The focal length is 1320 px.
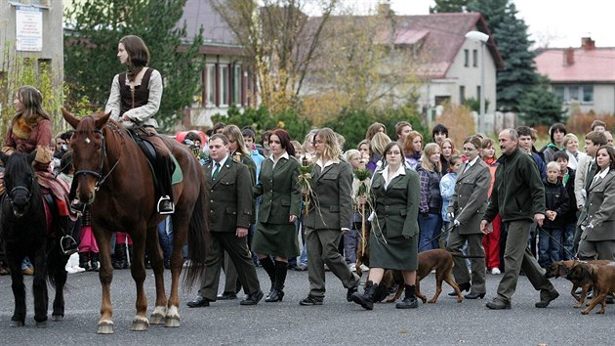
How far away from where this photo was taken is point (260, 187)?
16406mm

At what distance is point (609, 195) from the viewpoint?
16078 mm

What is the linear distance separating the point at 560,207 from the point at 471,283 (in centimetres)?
338

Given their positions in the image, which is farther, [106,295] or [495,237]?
[495,237]

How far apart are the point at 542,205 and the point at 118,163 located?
16.9 ft

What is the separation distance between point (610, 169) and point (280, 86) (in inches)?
1301

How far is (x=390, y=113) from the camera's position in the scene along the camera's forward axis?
40281 millimetres

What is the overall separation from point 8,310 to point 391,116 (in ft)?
83.2

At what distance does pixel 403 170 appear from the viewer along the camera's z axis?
15.5 m

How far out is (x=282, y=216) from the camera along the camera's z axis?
16.1 meters

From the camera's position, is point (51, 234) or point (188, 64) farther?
point (188, 64)

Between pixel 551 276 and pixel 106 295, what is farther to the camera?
pixel 551 276

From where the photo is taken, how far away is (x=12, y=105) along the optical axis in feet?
76.2

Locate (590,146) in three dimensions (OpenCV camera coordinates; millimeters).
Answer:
(3884, -369, 18125)

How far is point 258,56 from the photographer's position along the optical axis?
48781mm

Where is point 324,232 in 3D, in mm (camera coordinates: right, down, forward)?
(204, 706, 15766)

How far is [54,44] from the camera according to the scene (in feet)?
114

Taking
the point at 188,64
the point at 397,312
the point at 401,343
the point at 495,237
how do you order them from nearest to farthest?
the point at 401,343 → the point at 397,312 → the point at 495,237 → the point at 188,64

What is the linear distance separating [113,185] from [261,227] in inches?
137

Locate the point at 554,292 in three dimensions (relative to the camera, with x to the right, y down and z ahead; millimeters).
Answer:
(2964, 1432, 15797)

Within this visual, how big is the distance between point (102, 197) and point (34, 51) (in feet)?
69.0

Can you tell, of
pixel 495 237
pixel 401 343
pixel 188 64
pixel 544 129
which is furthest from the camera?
pixel 544 129

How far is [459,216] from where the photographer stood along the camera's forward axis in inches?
666
